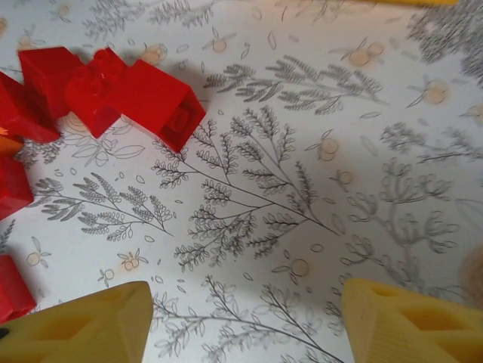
How far ahead, along the approach direction, is the red lego seen at column 47, row 67 from the gripper fingers, in cm?
approx. 13 cm
Can you see if the red lego seen at column 47, row 67 is left of the fingertips?
yes
How big a vertical shift, in the gripper's frame, aims the gripper at the red lego seen at column 47, row 67, in cm?
up: 6 cm
